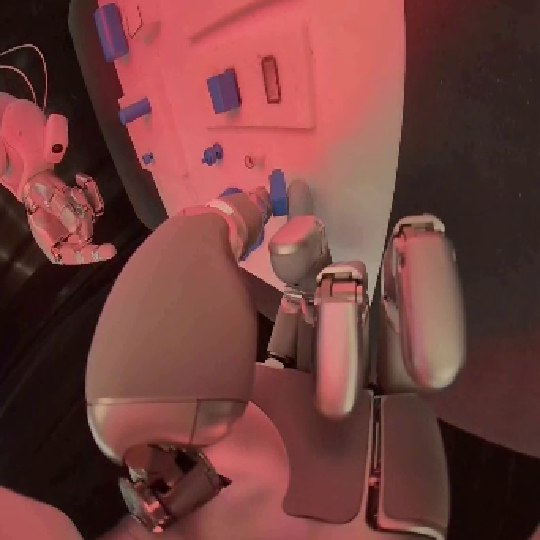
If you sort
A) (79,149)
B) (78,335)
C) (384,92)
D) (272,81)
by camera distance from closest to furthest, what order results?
(384,92)
(272,81)
(79,149)
(78,335)

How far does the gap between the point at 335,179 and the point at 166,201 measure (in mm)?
301

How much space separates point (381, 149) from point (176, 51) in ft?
0.62

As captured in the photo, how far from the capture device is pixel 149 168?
0.28 metres

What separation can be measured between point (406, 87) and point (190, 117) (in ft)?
0.62

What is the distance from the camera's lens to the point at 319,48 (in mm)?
91

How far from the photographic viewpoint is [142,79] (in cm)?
18.0

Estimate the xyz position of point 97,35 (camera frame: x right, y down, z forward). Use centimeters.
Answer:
(-29.1, -31.0, 19.7)

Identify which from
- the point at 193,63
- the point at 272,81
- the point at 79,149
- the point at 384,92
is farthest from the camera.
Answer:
the point at 79,149

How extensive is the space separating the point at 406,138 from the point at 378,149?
18 millimetres

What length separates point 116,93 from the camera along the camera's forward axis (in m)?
0.25

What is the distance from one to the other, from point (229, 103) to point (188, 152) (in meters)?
0.11

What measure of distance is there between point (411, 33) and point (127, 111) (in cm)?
25.8

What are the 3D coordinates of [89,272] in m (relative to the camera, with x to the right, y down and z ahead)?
(-0.930, 0.033, 0.877)

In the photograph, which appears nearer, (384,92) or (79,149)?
(384,92)

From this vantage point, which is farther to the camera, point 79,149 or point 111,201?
point 111,201

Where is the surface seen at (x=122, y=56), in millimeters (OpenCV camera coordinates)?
(-188, -215, 178)

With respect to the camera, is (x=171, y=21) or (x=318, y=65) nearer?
(x=318, y=65)

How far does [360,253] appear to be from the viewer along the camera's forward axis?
0.15 meters

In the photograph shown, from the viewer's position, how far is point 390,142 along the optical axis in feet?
0.32

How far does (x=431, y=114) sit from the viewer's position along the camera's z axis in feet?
0.25

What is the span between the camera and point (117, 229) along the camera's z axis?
0.94 meters

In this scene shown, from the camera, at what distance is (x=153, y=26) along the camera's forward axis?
0.438 feet
